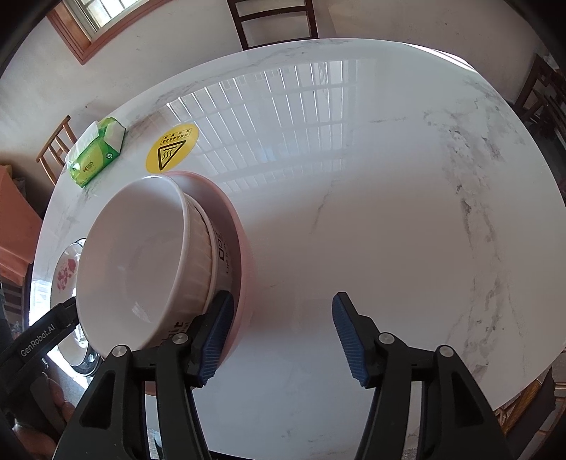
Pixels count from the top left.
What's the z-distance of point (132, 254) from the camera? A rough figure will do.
0.14 m.
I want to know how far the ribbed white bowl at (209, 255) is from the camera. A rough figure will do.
0.10 m.
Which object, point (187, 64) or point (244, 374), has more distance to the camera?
Point (187, 64).
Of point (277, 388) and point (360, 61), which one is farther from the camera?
Point (360, 61).
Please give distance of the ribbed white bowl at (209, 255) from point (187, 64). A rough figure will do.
1.17 m.
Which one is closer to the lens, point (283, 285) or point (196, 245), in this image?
Point (196, 245).
